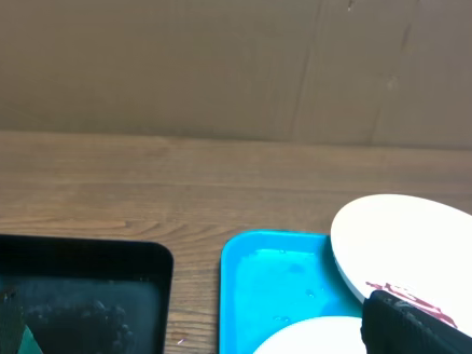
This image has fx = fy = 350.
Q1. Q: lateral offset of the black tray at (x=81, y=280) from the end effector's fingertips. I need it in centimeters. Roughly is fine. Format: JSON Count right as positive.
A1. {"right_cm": -10}

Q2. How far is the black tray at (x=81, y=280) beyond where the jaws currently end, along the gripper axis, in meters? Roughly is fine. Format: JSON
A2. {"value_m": 0.18}

